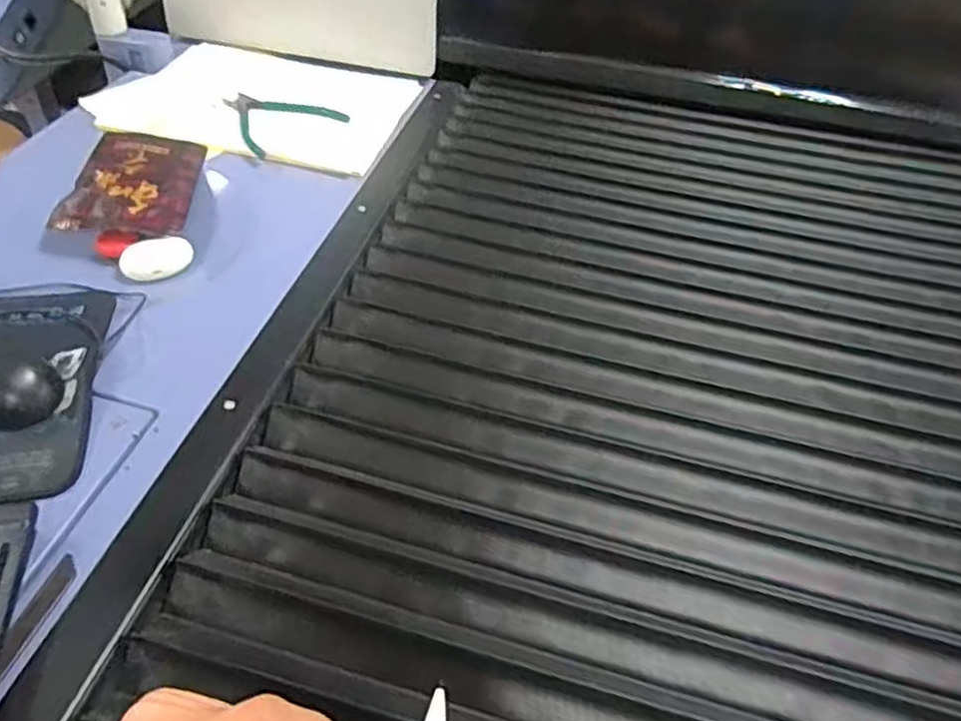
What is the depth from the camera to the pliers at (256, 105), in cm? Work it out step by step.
Edges: (249, 155), (346, 113)
True size parallel to the image plane ≈ 12.0 cm
Size in the image = √((346 − 249)² + (155 − 113)²) = 106 px
Focal length ≈ 730 px
Depth = focal length × true size ÷ size in the image = 730 × 12.0 ÷ 106 = 82.6 cm
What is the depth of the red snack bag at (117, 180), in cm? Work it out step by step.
Edges: (51, 214), (189, 213)
True size parallel to the image plane ≈ 13.8 cm
Size in the image = √((189 − 51)² + (214 − 213)²) = 138 px
Depth = focal length × true size ÷ size in the image = 730 × 13.8 ÷ 138 = 73.0 cm
